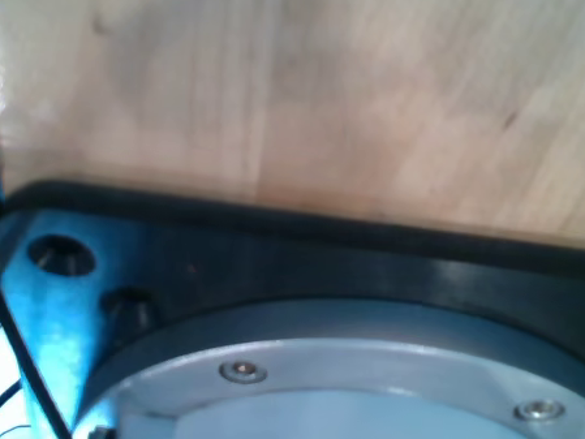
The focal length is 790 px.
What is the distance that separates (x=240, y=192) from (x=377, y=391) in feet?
0.141

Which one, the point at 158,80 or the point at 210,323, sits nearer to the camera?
the point at 158,80

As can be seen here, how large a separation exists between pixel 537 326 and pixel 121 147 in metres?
0.078

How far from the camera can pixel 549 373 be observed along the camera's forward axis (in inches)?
5.46

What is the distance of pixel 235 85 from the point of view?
0.377 feet

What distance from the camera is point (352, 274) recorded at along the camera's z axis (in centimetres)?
13.6

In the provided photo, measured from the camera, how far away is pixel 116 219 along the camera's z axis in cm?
13.0

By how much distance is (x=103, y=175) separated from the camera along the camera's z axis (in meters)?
0.130

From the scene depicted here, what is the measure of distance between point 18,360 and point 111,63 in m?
0.059

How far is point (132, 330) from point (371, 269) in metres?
0.048

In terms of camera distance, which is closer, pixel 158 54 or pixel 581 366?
pixel 158 54

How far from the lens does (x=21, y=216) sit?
131mm

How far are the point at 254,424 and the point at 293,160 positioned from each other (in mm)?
47

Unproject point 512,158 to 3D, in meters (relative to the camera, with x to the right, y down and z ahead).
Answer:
(0.033, -0.009, 0.123)

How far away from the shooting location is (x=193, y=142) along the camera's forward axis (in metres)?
0.124

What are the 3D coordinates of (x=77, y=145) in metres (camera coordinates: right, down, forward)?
(-0.034, -0.012, 0.126)

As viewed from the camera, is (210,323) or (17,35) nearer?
(17,35)

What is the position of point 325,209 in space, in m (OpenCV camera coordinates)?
(0.005, -0.002, 0.134)

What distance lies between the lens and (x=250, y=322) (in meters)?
0.134

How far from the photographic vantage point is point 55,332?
157mm
